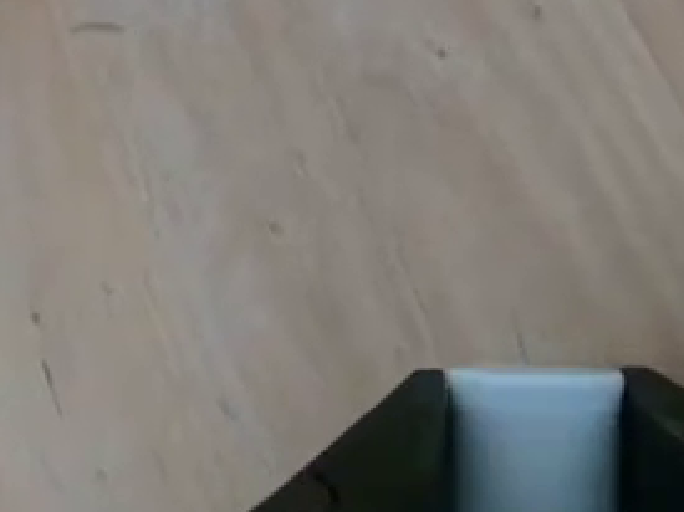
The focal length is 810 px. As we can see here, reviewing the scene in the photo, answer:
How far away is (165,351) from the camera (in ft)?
0.46

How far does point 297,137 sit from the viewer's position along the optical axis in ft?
0.43

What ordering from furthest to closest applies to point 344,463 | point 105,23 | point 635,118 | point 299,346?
point 105,23 → point 299,346 → point 635,118 → point 344,463

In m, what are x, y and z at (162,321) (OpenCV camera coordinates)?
(-0.030, 0.011, 0.141)

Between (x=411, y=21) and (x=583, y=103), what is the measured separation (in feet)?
0.10

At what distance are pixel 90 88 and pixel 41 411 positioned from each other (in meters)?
0.06

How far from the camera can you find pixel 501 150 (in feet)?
0.38

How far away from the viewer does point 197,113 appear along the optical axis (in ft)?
0.47

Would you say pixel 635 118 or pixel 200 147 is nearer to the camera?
pixel 635 118

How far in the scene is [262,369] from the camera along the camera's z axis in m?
0.13

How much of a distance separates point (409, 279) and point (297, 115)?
34 millimetres

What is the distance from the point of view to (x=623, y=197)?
108 millimetres

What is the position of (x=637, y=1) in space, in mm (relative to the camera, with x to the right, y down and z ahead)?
(42, -36, 109)

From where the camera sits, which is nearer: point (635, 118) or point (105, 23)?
point (635, 118)

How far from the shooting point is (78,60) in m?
0.16

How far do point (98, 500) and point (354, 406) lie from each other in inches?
2.02

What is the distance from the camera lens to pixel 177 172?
0.14 m

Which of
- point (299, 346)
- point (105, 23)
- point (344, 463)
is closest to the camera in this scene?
point (344, 463)

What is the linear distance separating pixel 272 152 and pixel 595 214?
0.05m

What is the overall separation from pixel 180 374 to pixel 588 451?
73 millimetres

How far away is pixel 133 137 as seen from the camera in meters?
0.15

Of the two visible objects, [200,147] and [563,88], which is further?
[200,147]

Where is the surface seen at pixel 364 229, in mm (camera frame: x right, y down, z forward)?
(4, -4, 125)
